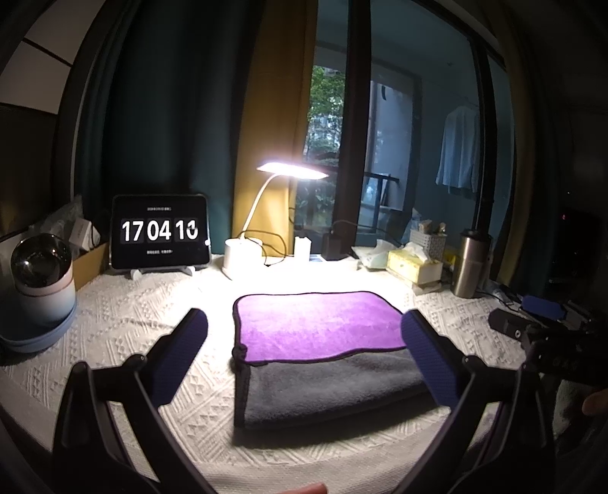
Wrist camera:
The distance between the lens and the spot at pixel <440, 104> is 69.2 inches.
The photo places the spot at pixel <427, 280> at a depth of 20.0 inches.
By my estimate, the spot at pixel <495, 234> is 40.5 inches from the camera.
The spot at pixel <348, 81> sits 26.2 inches from the camera.
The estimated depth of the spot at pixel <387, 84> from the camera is 75.3 inches.
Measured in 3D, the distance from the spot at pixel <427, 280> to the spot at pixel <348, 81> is 27.4 inches.
